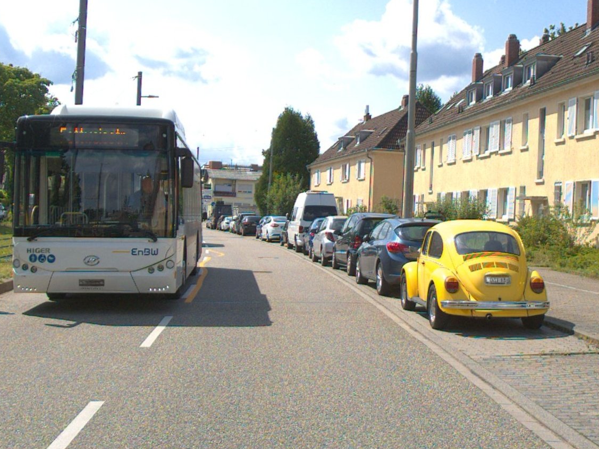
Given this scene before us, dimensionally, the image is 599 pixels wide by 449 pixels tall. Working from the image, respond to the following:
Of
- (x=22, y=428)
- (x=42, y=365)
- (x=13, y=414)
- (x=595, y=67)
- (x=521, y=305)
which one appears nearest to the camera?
(x=22, y=428)

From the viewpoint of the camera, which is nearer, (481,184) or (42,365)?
(42,365)

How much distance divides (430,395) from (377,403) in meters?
0.62

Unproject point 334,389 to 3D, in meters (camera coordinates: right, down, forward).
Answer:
(0.32, 1.43, 7.83)

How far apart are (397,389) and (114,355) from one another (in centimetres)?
343

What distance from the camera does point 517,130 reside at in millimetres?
36427

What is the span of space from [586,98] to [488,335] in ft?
70.4

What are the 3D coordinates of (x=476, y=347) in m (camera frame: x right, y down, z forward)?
(2.13, 1.41, 10.34)

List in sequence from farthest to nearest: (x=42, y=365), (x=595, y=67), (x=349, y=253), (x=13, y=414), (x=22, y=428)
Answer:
(x=595, y=67) → (x=349, y=253) → (x=42, y=365) → (x=13, y=414) → (x=22, y=428)

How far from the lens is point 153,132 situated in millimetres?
13848

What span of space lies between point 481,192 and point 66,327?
31.7 meters

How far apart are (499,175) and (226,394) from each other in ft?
107

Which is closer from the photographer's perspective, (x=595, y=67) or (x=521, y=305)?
(x=521, y=305)

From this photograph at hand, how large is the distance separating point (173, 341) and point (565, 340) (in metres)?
4.92

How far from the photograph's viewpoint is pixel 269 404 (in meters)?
7.16

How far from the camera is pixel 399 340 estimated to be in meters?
11.0

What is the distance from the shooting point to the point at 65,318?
13034 millimetres

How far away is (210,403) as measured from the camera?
715cm

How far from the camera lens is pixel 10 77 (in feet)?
173

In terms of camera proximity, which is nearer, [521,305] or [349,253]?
[521,305]

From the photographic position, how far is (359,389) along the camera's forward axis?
308 inches

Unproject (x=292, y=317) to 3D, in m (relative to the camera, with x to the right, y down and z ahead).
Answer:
(-0.10, 1.38, 13.35)

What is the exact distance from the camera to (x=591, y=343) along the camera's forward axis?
34.9ft
